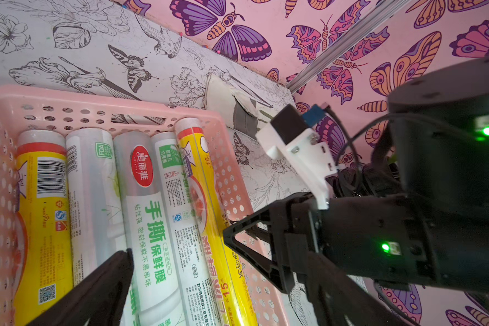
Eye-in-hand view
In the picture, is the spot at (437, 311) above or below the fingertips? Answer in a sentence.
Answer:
In the picture, the spot at (437, 311) is below the fingertips.
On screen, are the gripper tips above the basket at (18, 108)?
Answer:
No.
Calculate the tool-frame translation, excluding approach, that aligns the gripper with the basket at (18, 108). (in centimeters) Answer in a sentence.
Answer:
In the end effector's frame, pointing the fingers straight at the basket at (18, 108) calls for a shift of 19 cm to the left and 5 cm up.
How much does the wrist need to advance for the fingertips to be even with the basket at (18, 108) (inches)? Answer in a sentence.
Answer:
Moving straight along its axis, the tool tip reaches the level of the basket at (18, 108) after 4 in.
